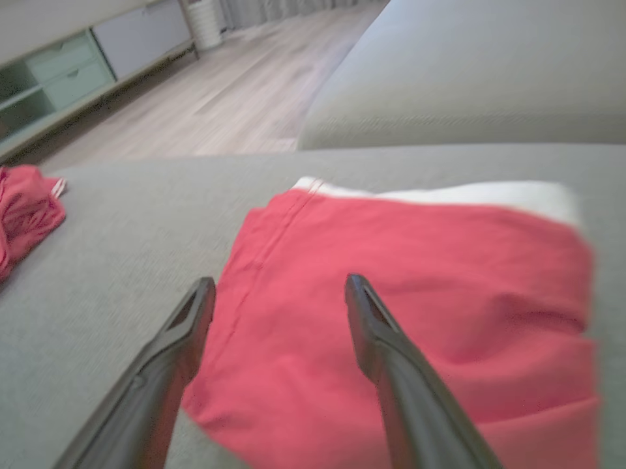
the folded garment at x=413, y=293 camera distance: 5.1 inches
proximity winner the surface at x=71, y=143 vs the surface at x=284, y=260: The surface at x=284, y=260
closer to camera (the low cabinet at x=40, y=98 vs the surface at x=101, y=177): The surface at x=101, y=177
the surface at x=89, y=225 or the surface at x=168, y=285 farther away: The surface at x=89, y=225
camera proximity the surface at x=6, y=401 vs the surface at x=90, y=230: The surface at x=6, y=401
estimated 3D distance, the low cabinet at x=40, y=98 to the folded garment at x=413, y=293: 92.0 inches
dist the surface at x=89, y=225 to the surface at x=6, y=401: 7.2 inches
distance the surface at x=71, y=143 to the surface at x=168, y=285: 85.8 inches
